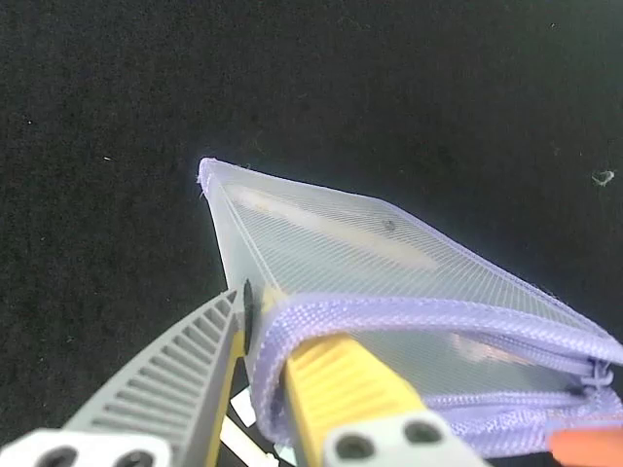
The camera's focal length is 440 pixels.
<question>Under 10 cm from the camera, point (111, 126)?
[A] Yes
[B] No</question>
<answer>B</answer>
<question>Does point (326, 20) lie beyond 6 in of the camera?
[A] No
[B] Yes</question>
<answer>B</answer>
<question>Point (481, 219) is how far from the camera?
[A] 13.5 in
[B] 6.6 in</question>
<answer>A</answer>
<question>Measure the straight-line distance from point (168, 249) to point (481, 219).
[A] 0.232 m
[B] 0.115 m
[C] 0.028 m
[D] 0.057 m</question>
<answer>A</answer>
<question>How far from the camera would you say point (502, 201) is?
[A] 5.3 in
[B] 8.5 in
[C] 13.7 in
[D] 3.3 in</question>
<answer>C</answer>
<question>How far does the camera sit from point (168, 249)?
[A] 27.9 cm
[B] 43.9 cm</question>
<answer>A</answer>
